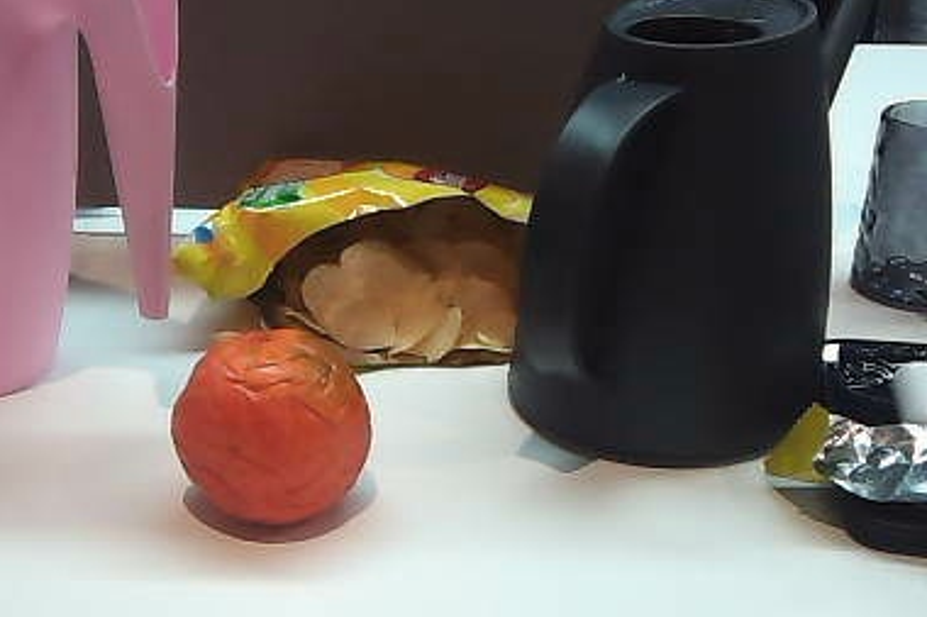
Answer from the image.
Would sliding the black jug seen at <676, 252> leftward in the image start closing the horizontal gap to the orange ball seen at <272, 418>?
Yes

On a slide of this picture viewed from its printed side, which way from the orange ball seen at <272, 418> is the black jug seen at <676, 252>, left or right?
Right

